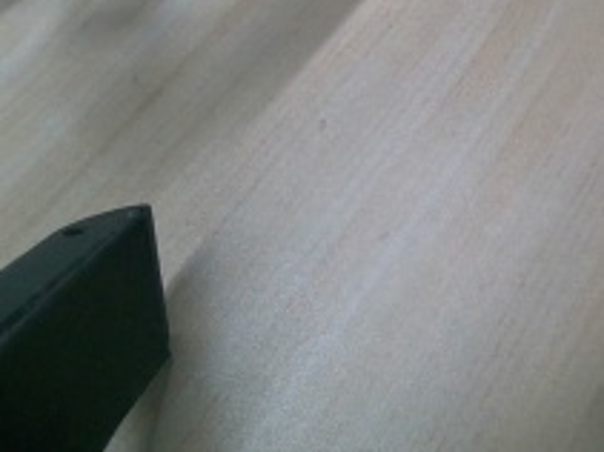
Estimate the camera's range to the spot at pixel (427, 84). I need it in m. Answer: ~0.114m
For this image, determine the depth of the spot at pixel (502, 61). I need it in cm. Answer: ~11.4cm
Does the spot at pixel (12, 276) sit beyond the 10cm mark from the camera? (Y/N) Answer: N
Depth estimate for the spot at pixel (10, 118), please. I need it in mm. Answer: ~123mm
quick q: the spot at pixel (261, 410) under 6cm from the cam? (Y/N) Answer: N
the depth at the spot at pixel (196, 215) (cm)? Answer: ~11.0cm
